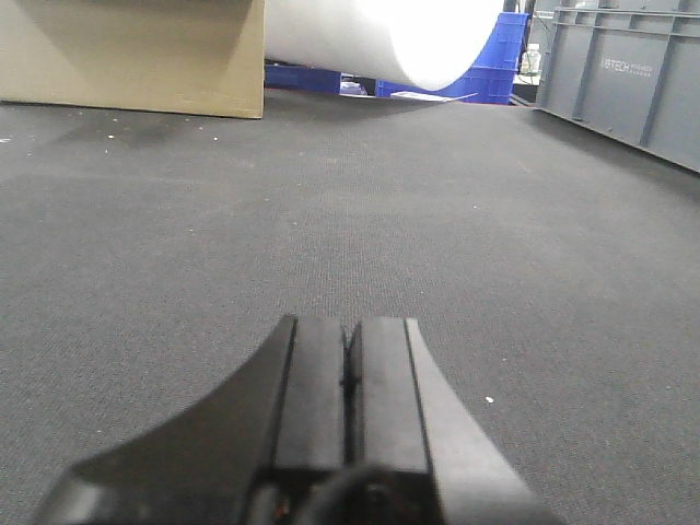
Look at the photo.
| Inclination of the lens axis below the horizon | 26 degrees |
